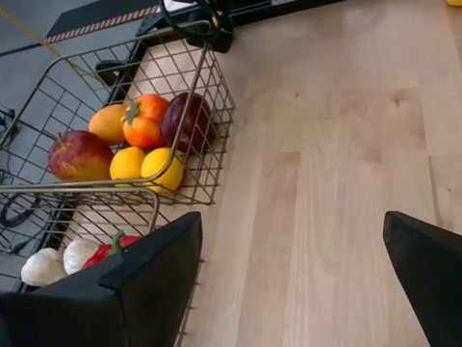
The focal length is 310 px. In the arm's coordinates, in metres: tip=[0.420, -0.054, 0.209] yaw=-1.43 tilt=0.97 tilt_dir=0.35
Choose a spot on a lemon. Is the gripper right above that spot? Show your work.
Lemon: pixel (126, 163)
Going straight down, the gripper lands at: (349, 323)
Offset right in the picture ≈ -0.256 m
Offset up in the picture ≈ 0.202 m
Picture right, in the arm's axes = (cos(yaw), sin(yaw)) = (cos(-1.43), sin(-1.43)) = (0.140, -0.990)
Picture up, in the arm's axes = (-sin(yaw), cos(yaw)) = (0.990, 0.140)
Move = offset right * picture right + offset up * picture up = -0.256 * (0.140, -0.990) + 0.202 * (0.990, 0.140) = (0.164, 0.282) m
Goal = tip + move = (0.420, -0.054) + (0.164, 0.282) = (0.584, 0.228) m
Length of the move = sqrt(0.164^2 + 0.282^2) = 0.326 m
Lined up (within 0.02 m)? 0.326 >= 0.02, so no
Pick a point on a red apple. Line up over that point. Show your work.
Red apple: pixel (80, 152)
Going straight down, the gripper lands at: (349, 323)
Offset right in the picture ≈ -0.314 m
Offset up in the picture ≈ 0.213 m
Picture right, in the arm's axes = (cos(yaw), sin(yaw)) = (cos(-1.43), sin(-1.43)) = (0.140, -0.990)
Picture up, in the arm's axes = (-sin(yaw), cos(yaw)) = (0.990, 0.140)
Move = offset right * picture right + offset up * picture up = -0.314 * (0.140, -0.990) + 0.213 * (0.990, 0.140) = (0.167, 0.341) m
Goal = tip + move = (0.420, -0.054) + (0.167, 0.341) = (0.587, 0.287) m
Length of the move = sqrt(0.167^2 + 0.341^2) = 0.380 m
Lined up before moving (within 0.02 m)? 0.380 >= 0.02, so no
